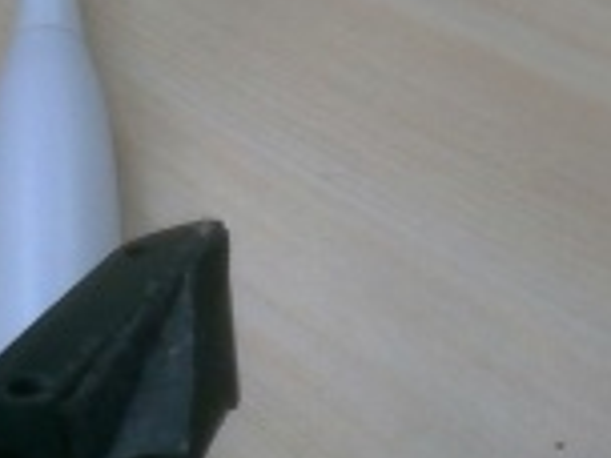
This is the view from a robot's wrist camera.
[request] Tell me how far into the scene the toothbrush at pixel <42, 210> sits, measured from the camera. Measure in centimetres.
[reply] 17.4 cm
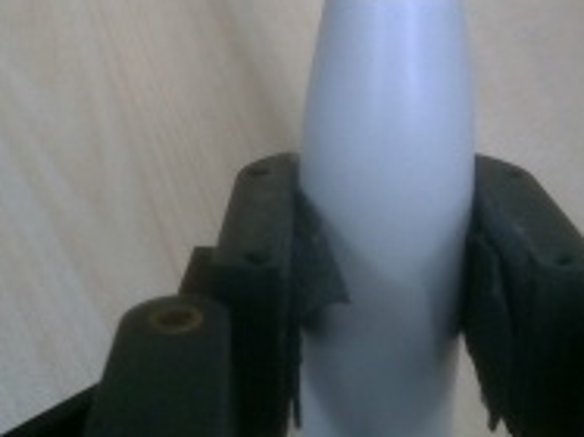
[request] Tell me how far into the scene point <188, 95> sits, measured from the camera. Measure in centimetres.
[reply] 15.6 cm
